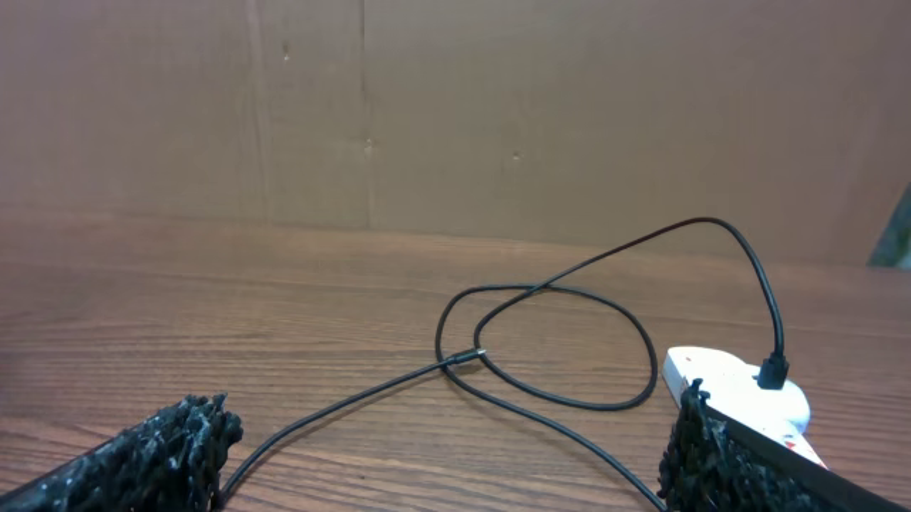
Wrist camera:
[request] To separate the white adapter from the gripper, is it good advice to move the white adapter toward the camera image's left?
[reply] no
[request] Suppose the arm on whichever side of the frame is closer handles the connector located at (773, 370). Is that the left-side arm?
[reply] no
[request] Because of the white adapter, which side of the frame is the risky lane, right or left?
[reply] right
